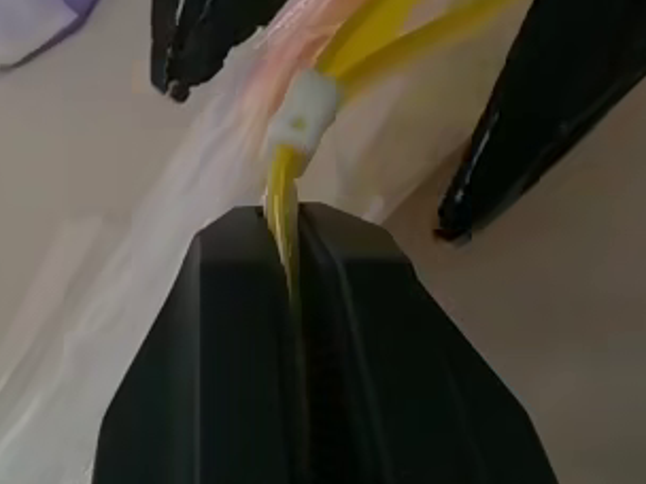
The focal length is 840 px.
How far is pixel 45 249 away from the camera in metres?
0.270

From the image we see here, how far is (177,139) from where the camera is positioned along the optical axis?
0.254m

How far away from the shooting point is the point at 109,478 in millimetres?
64

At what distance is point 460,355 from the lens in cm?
7.2

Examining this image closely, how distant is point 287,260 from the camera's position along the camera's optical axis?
0.089 metres

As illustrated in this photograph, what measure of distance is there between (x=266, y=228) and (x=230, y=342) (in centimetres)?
2.1

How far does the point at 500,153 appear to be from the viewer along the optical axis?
0.339ft

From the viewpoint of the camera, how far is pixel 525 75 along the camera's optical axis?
0.101 meters

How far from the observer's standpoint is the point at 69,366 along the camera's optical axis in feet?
0.726

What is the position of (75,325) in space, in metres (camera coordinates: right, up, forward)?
(-0.069, -0.024, 0.231)

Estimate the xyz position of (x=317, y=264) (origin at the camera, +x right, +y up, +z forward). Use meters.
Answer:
(-0.001, -0.002, 0.082)

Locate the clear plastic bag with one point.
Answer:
(94, 395)
